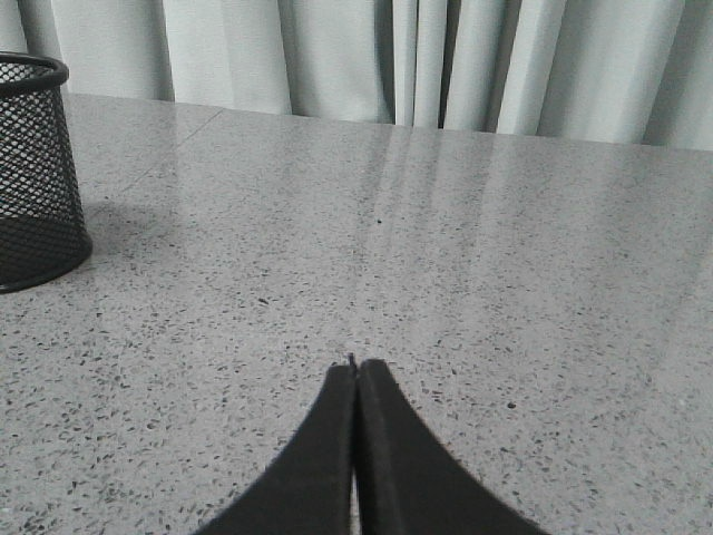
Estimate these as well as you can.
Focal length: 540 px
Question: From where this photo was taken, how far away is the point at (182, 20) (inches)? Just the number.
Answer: 22.4

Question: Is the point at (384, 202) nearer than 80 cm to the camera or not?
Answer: Yes

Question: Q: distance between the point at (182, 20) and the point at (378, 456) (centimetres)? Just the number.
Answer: 59.0

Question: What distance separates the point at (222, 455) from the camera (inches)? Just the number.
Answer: 7.5

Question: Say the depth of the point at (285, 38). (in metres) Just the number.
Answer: 0.592

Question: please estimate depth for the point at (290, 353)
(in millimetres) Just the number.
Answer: 240

